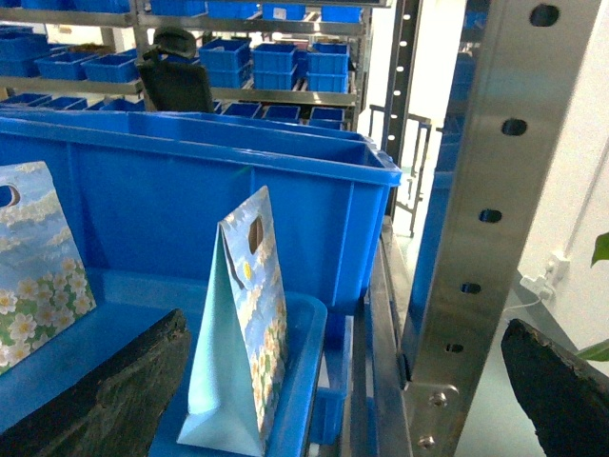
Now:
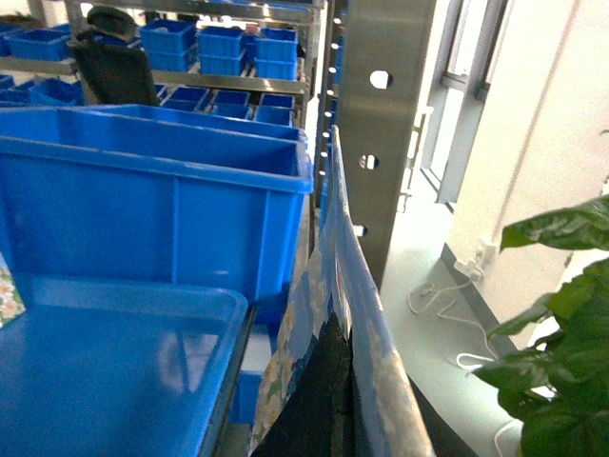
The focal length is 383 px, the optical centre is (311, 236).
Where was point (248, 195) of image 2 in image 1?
[330, 188]
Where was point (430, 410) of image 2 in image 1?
on the gripper
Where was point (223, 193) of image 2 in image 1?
[302, 186]
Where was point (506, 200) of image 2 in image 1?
[583, 211]
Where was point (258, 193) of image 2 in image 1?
[340, 186]
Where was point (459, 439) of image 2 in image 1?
on the gripper
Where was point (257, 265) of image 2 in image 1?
[335, 266]
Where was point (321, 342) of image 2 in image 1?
on the gripper
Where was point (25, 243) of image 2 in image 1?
[98, 238]
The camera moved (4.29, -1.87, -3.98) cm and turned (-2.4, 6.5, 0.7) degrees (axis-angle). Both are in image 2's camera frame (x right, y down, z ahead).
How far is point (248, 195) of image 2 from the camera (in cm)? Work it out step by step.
Match in image 1: (330, 188)
Lens distortion: small
Without the rotation = (330, 188) rotated by (2.4, -6.5, -0.7) degrees = (286, 172)
Parallax in x = 286 - 248 = 38 px
Pixels from centre = 286 - 311 = -25 px
Depth = (focal length × move right - pixels from centre × move ahead) / parallax = (383 × 4.29 - (-25) × (-3.98)) / 38 = (1643.07 - 99.5) / 38 = 1543.57 / 38 = 40.6 cm
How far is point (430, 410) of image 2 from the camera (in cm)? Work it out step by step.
Match in image 1: it moves with the camera, so can't triangulate
Estimated depth ≈ 6.8 cm
